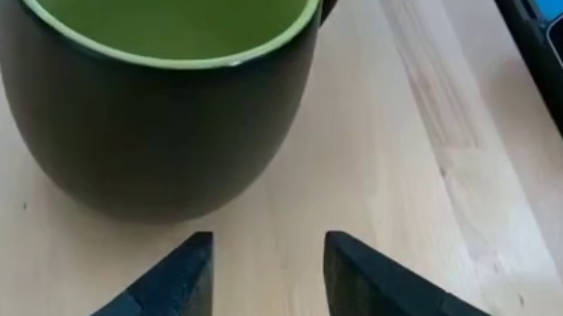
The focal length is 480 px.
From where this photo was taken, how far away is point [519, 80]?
Its depth is about 31.1 cm.
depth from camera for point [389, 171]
24.6 cm.
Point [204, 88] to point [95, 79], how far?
Roughly 2.6 cm in a straight line.
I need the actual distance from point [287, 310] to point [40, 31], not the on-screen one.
Somewhere around 13.9 cm.
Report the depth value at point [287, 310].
Point [287, 310] sits about 19.5 cm away.
